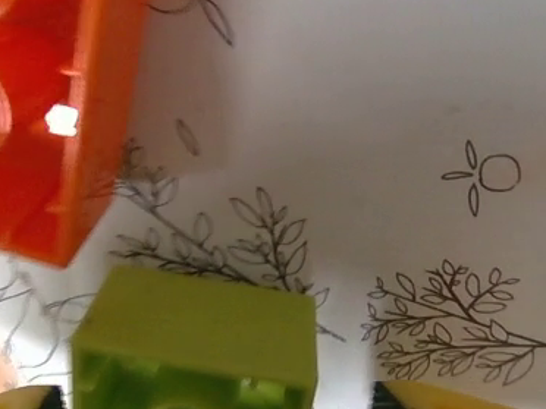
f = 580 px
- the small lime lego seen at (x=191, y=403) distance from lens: 7.6cm
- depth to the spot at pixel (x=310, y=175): 8.4cm
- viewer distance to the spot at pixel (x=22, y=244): 6.4cm
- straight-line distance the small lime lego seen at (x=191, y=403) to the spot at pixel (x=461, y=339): 4.5cm
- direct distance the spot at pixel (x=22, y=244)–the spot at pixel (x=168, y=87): 3.0cm
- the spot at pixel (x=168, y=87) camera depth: 7.9cm
